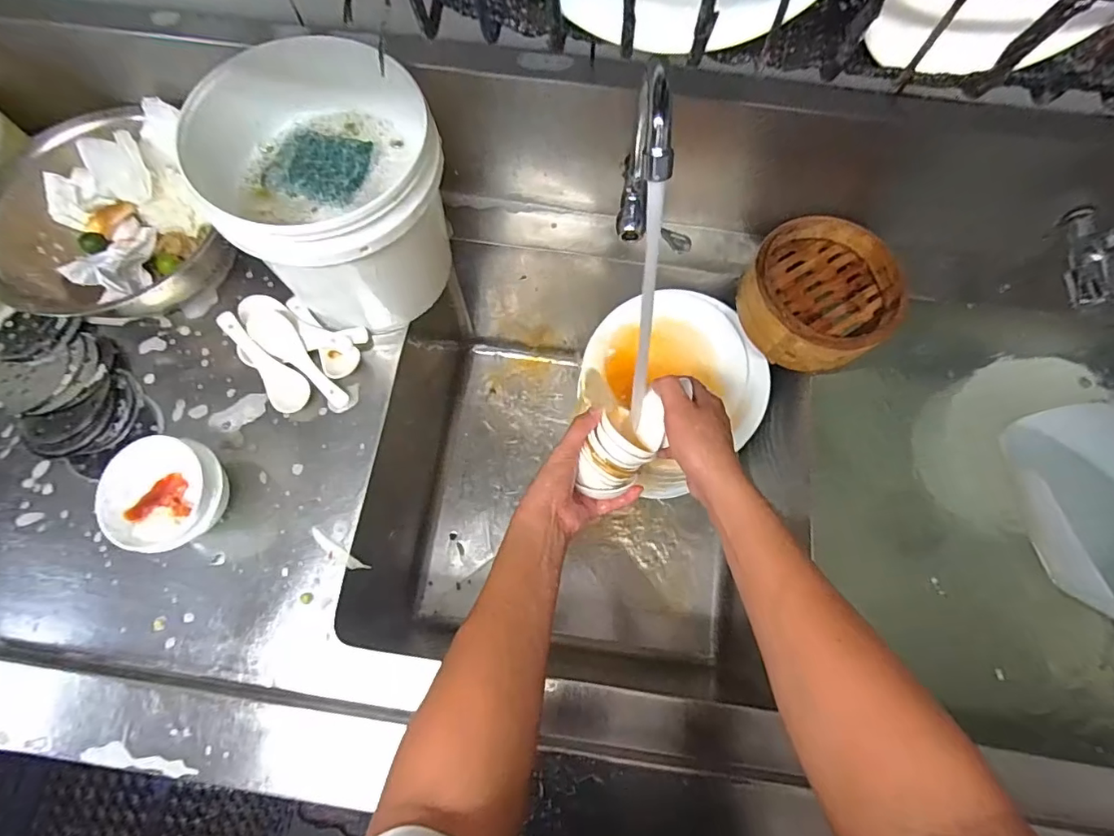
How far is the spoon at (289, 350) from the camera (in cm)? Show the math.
Opposite edges: (244, 298), (350, 404)
Real size across the view ≈ 17.1 cm
Size in the image = √((350 - 244)² + (404 - 298)²) = 150 px
Focal length ≈ 520 px
Distance = focal length × real size / size in the image = 520 × 17.1 / 150 = 59.3 cm
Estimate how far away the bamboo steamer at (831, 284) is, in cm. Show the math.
Opposite edges: (735, 295), (906, 295)
Real size across the view ≈ 19.5 cm
Size in the image = 906 - 735 = 171 px
Distance = focal length × real size / size in the image = 520 × 19.5 / 171 = 59.3 cm
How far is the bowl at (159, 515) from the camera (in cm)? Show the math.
Opposite edges: (94, 497), (229, 497)
Real size across the view ≈ 13.7 cm
Size in the image = 229 - 94 = 135 px
Distance = focal length × real size / size in the image = 520 × 13.7 / 135 = 52.8 cm
